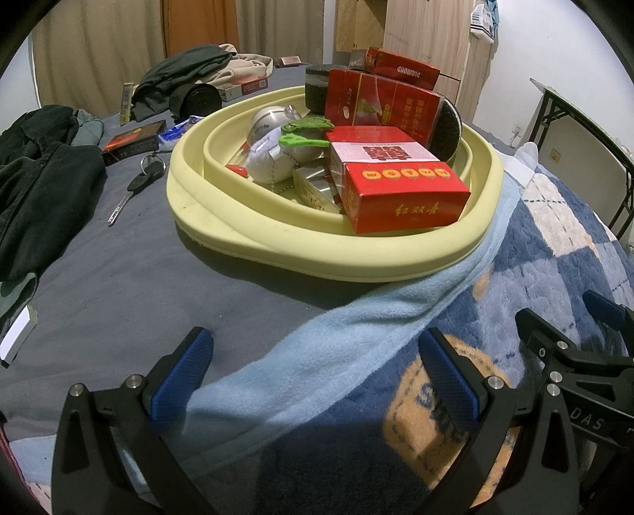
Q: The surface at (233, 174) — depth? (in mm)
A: The camera is separated from the surface at (233, 174) by 134mm.
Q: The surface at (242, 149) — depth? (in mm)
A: The camera is separated from the surface at (242, 149) by 200mm.
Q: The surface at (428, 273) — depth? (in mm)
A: The camera is separated from the surface at (428, 273) by 104mm.
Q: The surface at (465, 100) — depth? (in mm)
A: The camera is separated from the surface at (465, 100) by 1173mm.
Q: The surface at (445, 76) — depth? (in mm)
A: The camera is separated from the surface at (445, 76) by 1079mm.
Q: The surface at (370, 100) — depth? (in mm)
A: The camera is separated from the surface at (370, 100) by 151mm.
